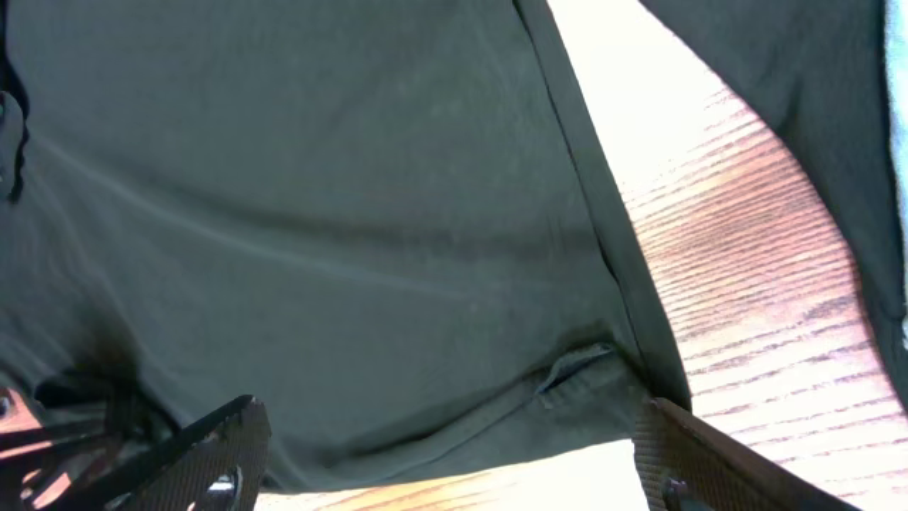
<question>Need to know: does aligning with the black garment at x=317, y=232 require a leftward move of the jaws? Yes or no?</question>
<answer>yes</answer>
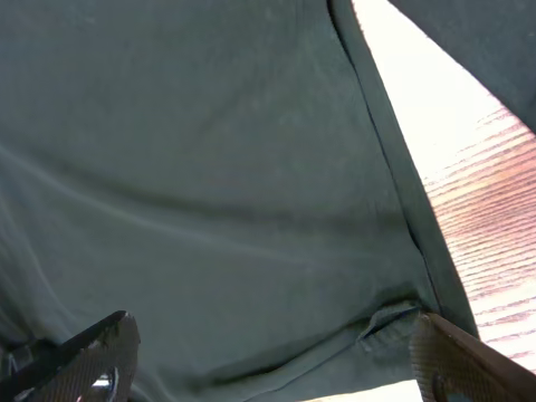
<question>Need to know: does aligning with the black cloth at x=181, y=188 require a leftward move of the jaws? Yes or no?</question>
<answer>yes</answer>
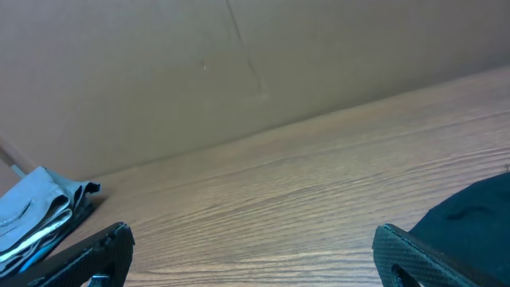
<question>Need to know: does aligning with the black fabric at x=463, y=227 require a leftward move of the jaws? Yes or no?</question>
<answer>no</answer>
